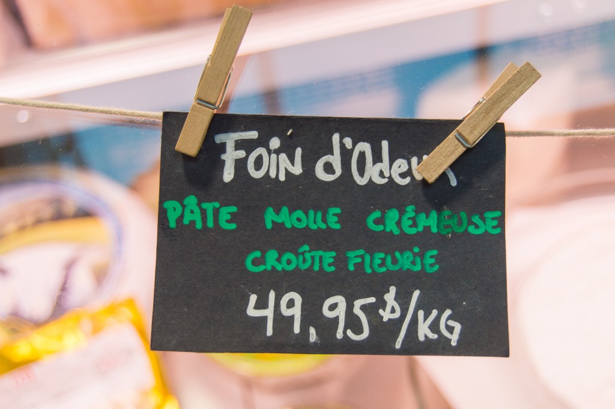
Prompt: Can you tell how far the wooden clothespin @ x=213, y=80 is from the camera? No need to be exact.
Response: The z-distance from the camera to the wooden clothespin @ x=213, y=80 is 258 millimetres.

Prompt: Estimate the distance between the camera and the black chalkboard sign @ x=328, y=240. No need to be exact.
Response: The black chalkboard sign @ x=328, y=240 has a depth from the camera of 266 millimetres.

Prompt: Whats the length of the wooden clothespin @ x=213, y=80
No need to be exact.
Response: The object referred to as the wooden clothespin @ x=213, y=80 is roughly 69 millimetres long.

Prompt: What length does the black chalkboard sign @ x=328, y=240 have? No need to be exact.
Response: At full length, the black chalkboard sign @ x=328, y=240 measures close to 154 millimetres.

